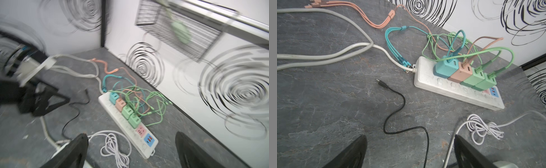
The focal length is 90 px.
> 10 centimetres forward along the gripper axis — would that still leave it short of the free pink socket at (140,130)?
Yes
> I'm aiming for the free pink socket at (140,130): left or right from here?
Right
